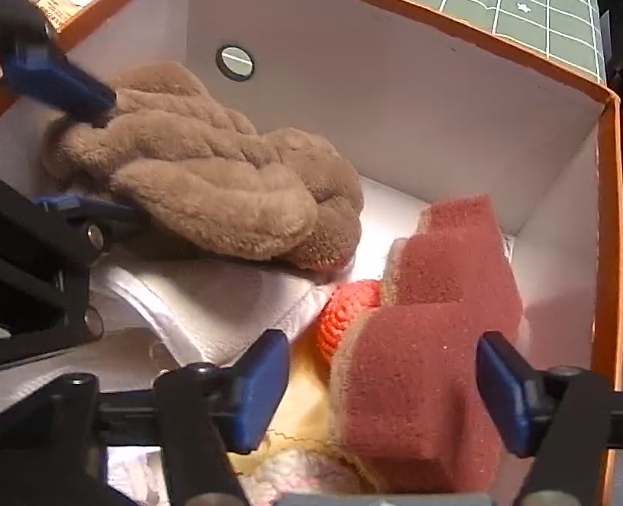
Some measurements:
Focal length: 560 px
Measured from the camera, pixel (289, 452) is 202 mm away.
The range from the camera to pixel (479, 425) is 181 mm.
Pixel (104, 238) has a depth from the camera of 163 mm.
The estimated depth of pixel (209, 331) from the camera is 197 mm.
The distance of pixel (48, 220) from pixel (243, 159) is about 89 mm.
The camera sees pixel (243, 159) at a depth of 206 mm.
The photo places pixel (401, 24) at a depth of 237 mm.
